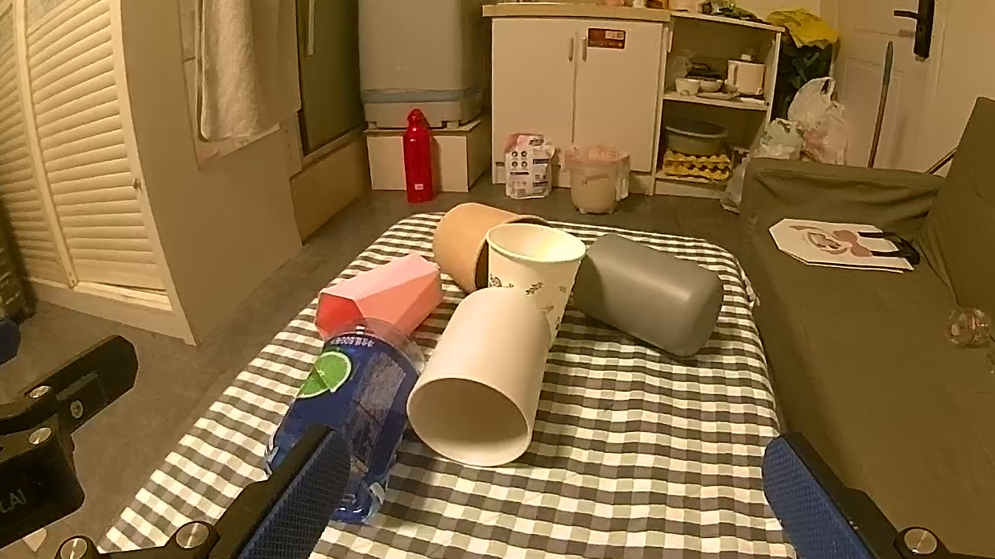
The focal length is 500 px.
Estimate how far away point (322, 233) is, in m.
1.732
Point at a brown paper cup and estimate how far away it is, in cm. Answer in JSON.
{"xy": [467, 243], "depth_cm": 39.2}
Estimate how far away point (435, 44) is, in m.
1.788
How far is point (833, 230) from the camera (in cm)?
107.3
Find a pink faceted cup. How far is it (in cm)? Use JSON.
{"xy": [382, 295], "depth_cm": 34.2}
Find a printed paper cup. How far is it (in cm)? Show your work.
Pixel: (531, 267)
Endpoints: (489, 260), (571, 288)
Size in the image = √((571 - 489)² + (288 - 260)²) = 87 px
Actual size ≈ 6.0 cm
Depth = focal length × actual size / size in the image = 500 × 6.0 / 87 = 34.5 cm
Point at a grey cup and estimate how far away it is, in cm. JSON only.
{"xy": [652, 303], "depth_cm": 35.8}
